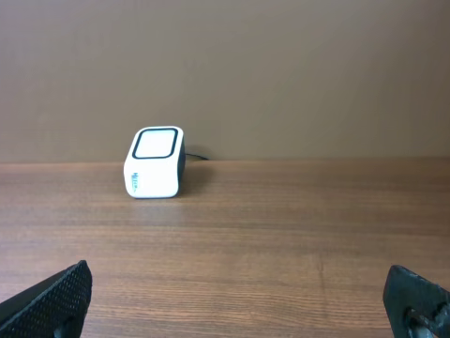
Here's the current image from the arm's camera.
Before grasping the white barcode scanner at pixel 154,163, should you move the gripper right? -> no
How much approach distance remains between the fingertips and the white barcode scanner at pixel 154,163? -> 14.9 in along the approach axis.
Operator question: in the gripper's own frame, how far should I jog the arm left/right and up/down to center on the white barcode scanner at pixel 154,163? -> Shift 5.5 in left and 5.0 in down.
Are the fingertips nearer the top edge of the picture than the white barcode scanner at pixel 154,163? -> No.
